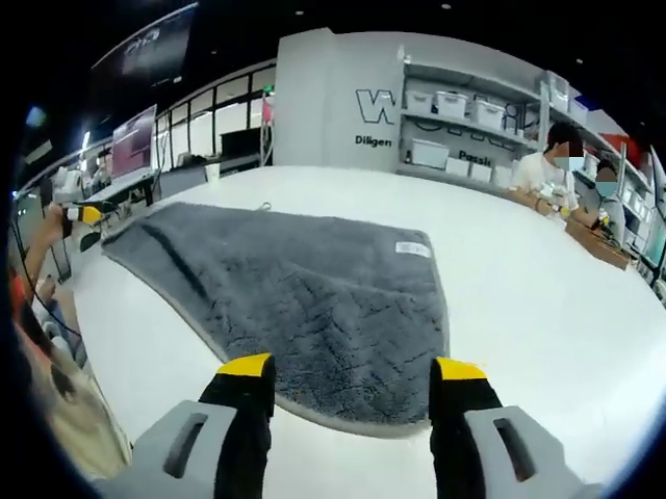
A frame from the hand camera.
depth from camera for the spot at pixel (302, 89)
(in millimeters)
2215 millimetres

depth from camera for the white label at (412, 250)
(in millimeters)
323 millimetres

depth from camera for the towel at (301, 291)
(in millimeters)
222 millimetres

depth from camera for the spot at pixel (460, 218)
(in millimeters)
494 millimetres

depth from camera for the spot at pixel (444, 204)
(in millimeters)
607 millimetres

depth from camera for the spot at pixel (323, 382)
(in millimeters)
143 millimetres

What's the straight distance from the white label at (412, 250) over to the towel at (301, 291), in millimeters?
185 millimetres

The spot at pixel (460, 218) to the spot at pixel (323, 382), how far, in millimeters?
505 millimetres

